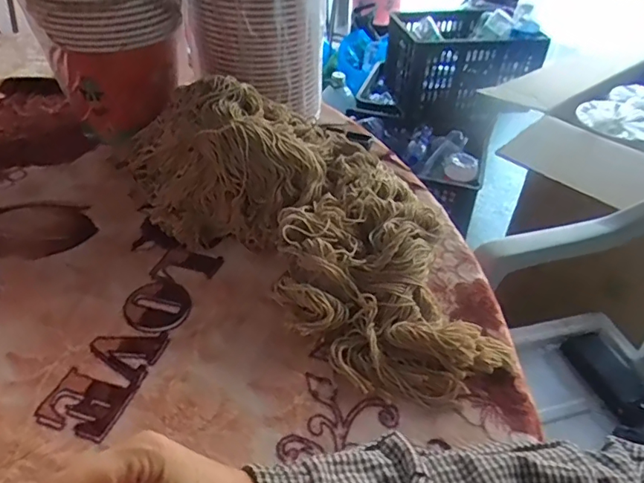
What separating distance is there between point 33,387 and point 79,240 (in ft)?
0.56

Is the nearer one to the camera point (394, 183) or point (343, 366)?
point (343, 366)

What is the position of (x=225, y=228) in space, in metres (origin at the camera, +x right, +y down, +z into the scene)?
(-0.099, -0.013, 0.524)

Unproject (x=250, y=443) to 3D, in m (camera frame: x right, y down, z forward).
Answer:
(-0.052, 0.146, 0.371)

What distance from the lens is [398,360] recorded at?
41.8 cm

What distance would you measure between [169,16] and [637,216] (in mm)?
729

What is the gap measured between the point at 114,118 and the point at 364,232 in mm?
362

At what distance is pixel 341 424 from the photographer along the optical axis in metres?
0.39

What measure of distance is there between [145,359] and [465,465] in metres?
0.26

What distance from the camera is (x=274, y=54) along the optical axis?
610 millimetres

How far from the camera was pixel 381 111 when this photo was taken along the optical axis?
5.559ft

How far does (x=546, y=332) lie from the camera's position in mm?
862

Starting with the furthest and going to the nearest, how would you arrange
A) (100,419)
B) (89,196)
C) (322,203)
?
1. (89,196)
2. (322,203)
3. (100,419)

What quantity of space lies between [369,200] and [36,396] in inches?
13.07

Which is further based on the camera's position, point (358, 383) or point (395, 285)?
point (395, 285)

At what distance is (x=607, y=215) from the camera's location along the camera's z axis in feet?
2.69

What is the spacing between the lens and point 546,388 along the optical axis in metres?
0.78

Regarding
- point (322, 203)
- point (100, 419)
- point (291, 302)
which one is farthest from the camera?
point (322, 203)

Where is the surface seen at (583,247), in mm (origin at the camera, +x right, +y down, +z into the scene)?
(408, 9, 800)

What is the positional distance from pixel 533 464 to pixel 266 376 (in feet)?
0.67

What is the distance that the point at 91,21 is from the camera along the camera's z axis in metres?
0.56

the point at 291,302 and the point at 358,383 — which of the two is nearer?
the point at 358,383

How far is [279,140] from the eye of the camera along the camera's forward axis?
20.17 inches
